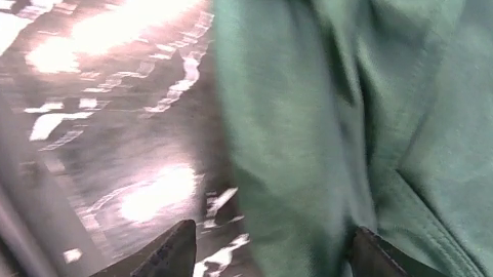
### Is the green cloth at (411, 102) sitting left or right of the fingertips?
right

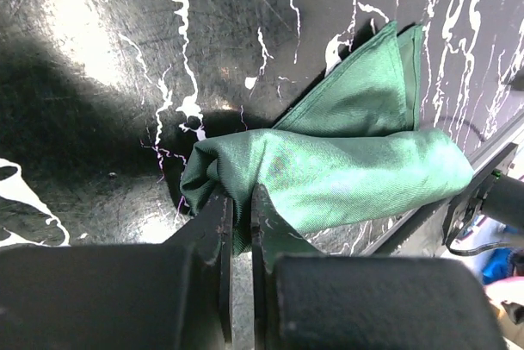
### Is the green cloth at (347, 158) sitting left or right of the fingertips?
right

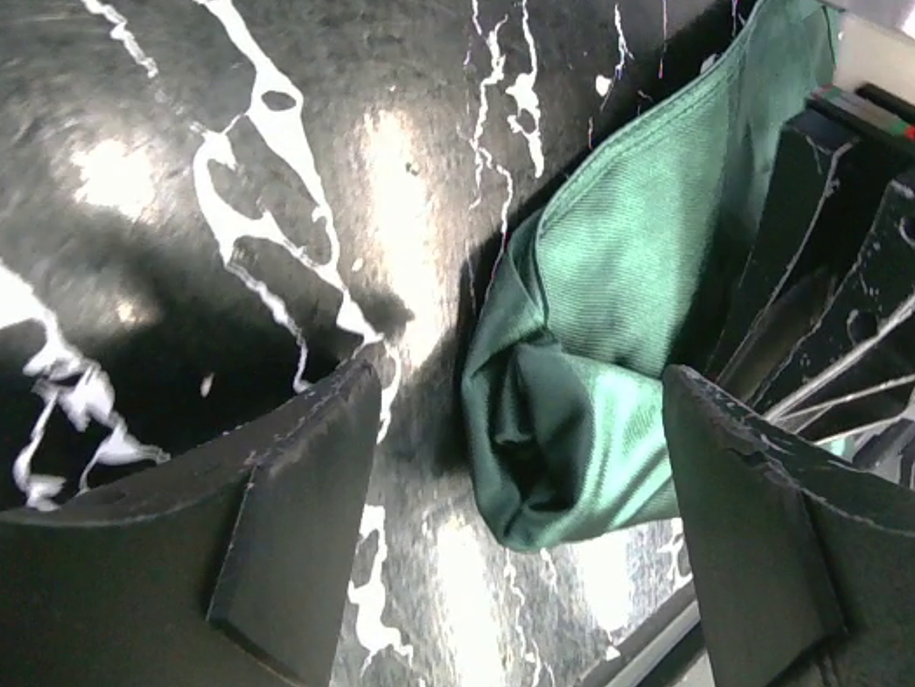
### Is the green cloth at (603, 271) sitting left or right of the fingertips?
right

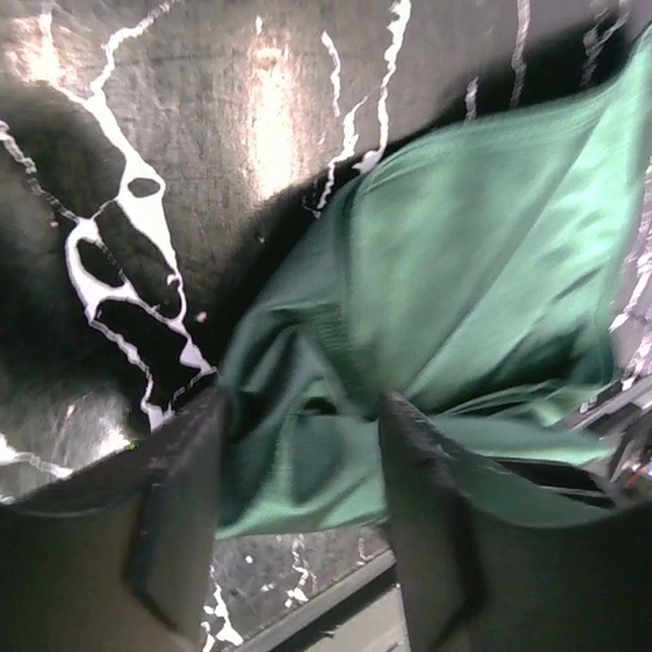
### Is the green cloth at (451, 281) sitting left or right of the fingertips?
right

